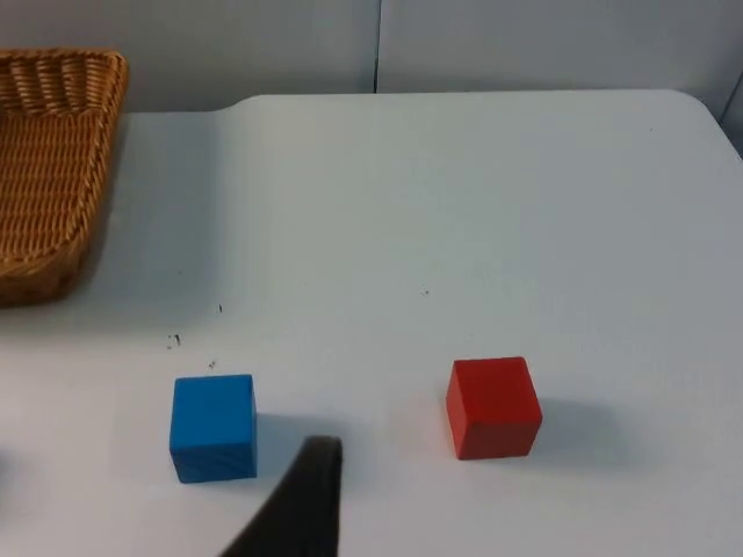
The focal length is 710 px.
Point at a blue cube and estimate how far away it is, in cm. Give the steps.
Position in the image: (213, 425)
Edges: (213, 376), (213, 480)
Apparent size = 480 - 376 = 104 px
Real size ≈ 6.7 cm
Depth = focal length × real size / apparent size = 710 × 6.7 / 104 = 45.7 cm
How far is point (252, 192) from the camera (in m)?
0.65
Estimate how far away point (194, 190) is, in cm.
64.6
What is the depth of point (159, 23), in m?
0.72
